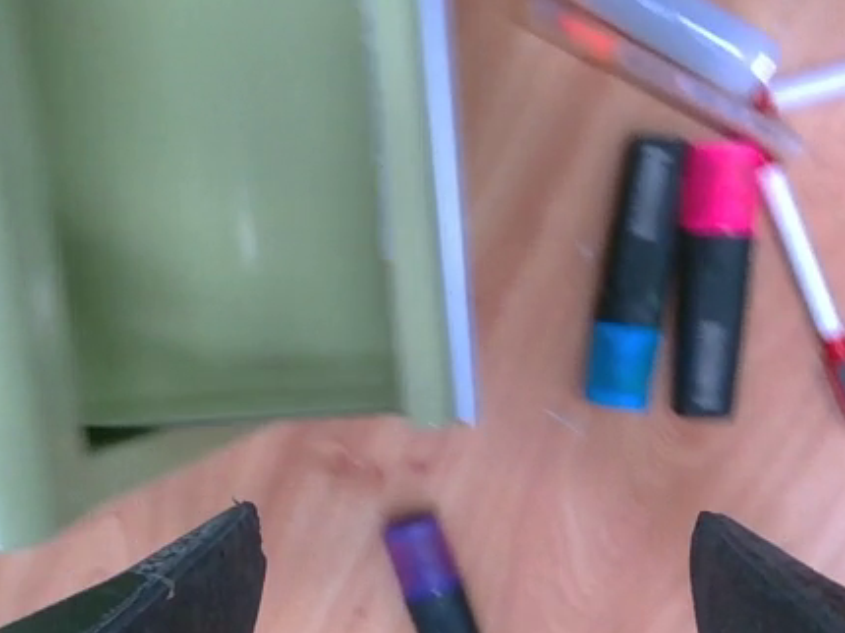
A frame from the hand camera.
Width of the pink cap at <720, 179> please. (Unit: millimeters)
~29 mm
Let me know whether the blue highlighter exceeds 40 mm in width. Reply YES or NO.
NO
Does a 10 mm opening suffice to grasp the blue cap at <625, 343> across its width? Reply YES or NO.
NO
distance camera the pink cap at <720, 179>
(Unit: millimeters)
~316 mm
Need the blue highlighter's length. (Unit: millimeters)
~105 mm
